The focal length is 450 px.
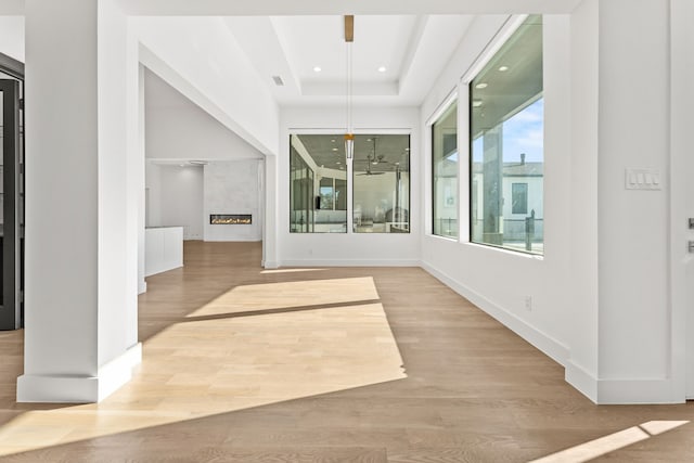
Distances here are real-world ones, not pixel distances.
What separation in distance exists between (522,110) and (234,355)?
321 cm

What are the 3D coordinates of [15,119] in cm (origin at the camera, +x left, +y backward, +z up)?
(287, -391, 97)

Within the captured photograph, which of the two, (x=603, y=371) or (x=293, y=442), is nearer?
(x=293, y=442)

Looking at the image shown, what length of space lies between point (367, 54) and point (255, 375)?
562 cm

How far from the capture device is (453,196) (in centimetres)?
670

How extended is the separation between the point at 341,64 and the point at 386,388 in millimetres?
6092

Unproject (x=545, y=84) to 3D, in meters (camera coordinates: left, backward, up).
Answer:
(-1.51, -3.44, 1.12)

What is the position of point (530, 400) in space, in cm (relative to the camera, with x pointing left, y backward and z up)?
(-100, -245, -92)

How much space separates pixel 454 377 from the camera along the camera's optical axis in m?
2.82

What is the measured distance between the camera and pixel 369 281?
23.3 feet

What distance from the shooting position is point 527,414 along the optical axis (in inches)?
89.9

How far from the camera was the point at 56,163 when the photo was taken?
245 cm

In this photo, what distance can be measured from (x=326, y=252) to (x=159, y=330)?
5667 millimetres

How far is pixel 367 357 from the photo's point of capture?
128 inches

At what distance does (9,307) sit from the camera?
3930 millimetres

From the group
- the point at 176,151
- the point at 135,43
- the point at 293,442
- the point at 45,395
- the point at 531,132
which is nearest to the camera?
the point at 293,442

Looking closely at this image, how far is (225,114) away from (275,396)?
13.0ft

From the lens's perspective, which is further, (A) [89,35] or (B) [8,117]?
(B) [8,117]

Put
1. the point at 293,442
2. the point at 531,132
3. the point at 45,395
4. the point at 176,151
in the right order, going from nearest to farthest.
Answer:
the point at 293,442
the point at 45,395
the point at 531,132
the point at 176,151

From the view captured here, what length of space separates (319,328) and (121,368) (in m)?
1.79

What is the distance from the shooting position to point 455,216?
254 inches

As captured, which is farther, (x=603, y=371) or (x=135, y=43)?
(x=135, y=43)

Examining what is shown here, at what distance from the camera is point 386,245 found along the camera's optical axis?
9.47 metres
